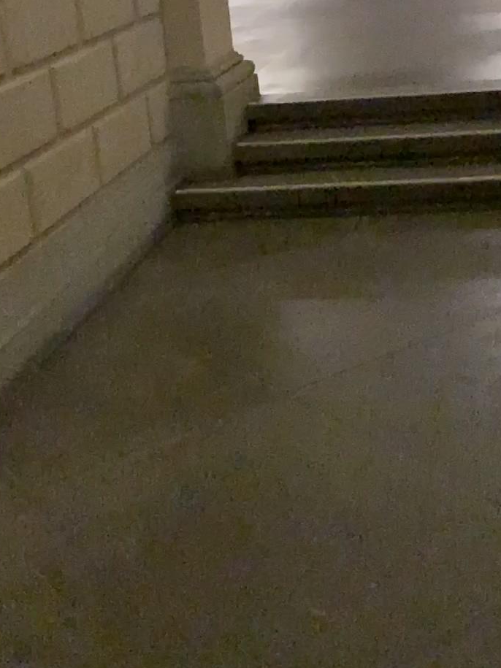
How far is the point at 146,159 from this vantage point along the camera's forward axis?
4.93 m

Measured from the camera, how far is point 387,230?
4773mm

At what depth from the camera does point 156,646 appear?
7.74ft

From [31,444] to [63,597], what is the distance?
795 mm

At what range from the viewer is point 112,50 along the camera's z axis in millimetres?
4555

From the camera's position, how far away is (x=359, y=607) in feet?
7.88

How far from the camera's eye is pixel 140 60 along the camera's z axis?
490 cm

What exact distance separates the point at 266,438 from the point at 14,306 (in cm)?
99

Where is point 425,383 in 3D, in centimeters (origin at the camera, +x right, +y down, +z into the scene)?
(50, 14, 337)

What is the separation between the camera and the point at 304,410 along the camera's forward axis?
3.29 m

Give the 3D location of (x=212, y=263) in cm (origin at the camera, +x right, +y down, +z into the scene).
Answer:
(-15, -28, 460)

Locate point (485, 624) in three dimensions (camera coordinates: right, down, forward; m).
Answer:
(0.45, 0.55, 2.31)

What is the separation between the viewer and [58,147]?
4.01m

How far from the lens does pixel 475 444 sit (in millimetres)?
2996
